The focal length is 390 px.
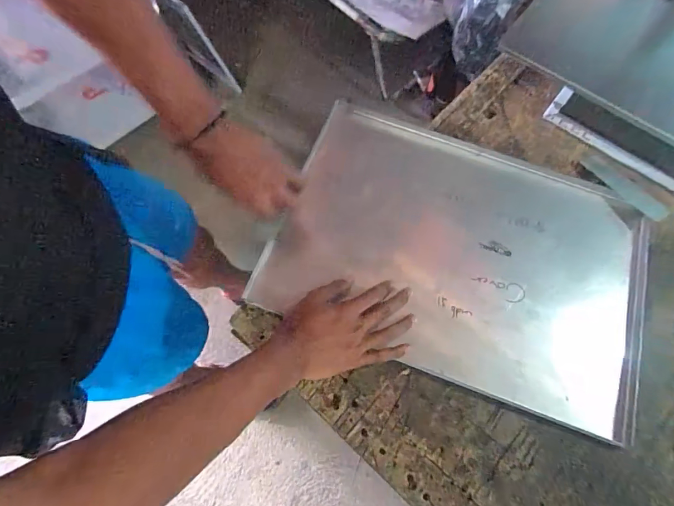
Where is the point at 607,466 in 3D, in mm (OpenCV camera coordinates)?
(322, 253, 465)

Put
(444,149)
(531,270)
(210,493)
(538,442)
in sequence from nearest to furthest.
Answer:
(538,442)
(531,270)
(444,149)
(210,493)

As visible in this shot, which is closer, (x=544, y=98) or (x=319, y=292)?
(x=319, y=292)

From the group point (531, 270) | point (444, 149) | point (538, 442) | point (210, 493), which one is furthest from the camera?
point (210, 493)

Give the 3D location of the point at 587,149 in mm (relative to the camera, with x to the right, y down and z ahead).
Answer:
(402, -166, 628)

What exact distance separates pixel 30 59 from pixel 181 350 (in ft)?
3.80

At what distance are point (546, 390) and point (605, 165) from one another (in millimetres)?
371

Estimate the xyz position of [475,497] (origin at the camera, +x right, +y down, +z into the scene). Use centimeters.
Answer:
(15.6, 27.6, 44.1)

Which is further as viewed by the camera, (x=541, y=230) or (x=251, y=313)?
(x=541, y=230)

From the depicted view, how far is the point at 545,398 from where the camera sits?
47.9cm

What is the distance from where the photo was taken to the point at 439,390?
1.591 feet

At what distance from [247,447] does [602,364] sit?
99.3 cm

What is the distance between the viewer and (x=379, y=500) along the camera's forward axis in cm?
112.3

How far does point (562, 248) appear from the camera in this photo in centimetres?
55.6

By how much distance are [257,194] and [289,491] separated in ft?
3.33

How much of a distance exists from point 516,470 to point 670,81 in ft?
5.01

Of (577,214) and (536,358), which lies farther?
(577,214)

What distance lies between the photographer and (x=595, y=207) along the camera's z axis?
1.899 feet

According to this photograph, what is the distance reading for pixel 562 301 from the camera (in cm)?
53.1

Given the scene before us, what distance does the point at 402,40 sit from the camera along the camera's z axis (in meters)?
1.45

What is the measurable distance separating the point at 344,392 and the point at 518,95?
0.58m

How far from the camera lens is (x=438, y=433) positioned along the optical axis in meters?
0.47

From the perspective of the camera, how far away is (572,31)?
4.750 ft
